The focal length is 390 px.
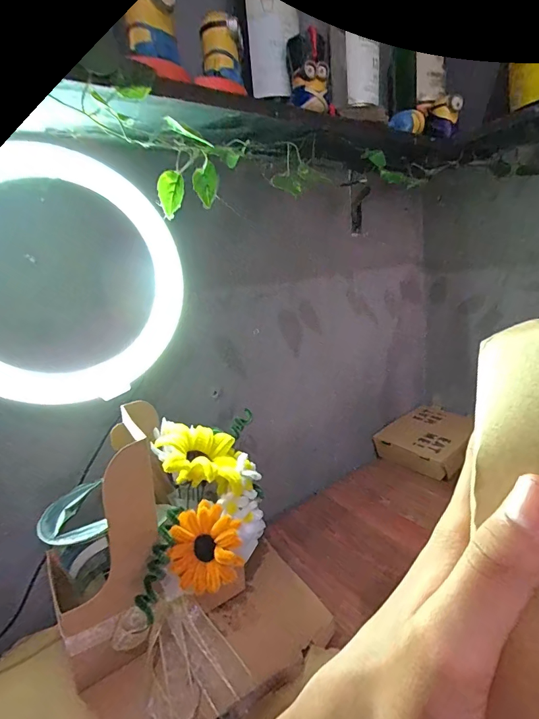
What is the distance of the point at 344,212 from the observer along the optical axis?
2.253 feet

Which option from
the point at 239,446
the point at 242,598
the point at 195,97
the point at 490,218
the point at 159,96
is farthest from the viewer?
the point at 490,218

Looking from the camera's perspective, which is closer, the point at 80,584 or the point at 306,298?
the point at 80,584

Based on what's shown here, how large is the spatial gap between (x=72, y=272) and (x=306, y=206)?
382 millimetres

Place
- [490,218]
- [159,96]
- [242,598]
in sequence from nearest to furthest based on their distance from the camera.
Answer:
[159,96], [242,598], [490,218]

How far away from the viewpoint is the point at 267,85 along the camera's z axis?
486 millimetres

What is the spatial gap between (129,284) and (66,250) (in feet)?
0.623

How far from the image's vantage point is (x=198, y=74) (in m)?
0.377

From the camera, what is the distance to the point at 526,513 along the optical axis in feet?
0.373

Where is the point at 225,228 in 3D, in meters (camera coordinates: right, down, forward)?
(-0.062, -0.183, 0.538)

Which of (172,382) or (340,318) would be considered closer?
(172,382)

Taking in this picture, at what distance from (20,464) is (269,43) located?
1.899ft

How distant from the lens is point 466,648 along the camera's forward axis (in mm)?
112

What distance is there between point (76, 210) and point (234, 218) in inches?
9.17

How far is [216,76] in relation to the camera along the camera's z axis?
1.278ft

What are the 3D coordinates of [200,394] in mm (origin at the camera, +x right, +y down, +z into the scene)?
(-99, 50, 552)

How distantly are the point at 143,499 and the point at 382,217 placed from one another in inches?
25.64

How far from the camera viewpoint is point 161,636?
0.367m

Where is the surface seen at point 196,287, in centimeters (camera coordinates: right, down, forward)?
(-9.7, -9.4, 50.7)

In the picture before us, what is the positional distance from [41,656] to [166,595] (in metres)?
0.157

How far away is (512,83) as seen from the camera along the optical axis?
1.815 feet

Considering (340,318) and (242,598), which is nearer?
(242,598)

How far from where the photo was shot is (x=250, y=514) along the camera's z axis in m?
0.417
